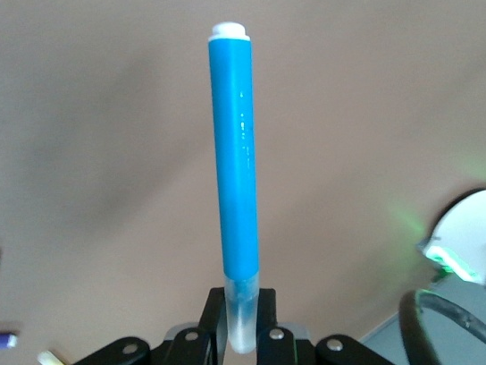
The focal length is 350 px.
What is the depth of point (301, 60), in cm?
34.4
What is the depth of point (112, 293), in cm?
44.0
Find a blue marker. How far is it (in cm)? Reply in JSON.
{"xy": [230, 44], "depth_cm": 11.5}
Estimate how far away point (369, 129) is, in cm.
42.5
